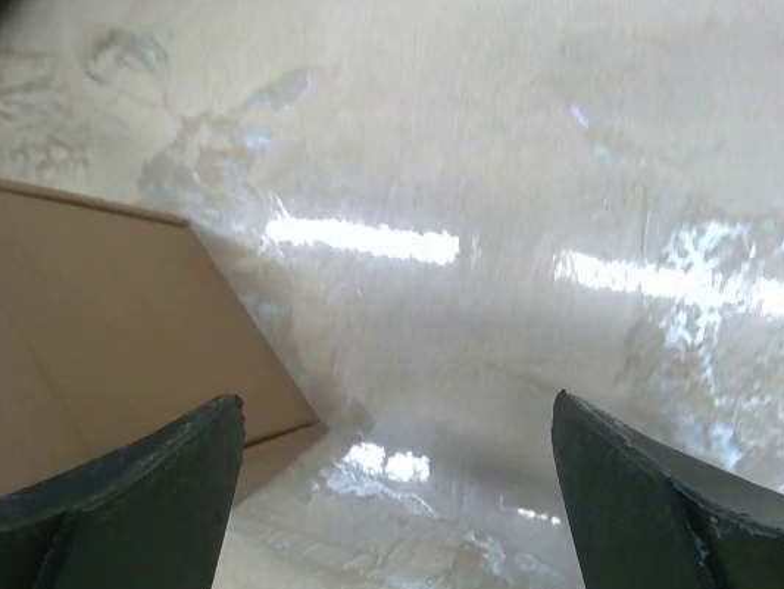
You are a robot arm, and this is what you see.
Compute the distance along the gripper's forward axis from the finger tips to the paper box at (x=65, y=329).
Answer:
1.8 centimeters
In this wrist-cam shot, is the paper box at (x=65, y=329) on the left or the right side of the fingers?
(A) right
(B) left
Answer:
B
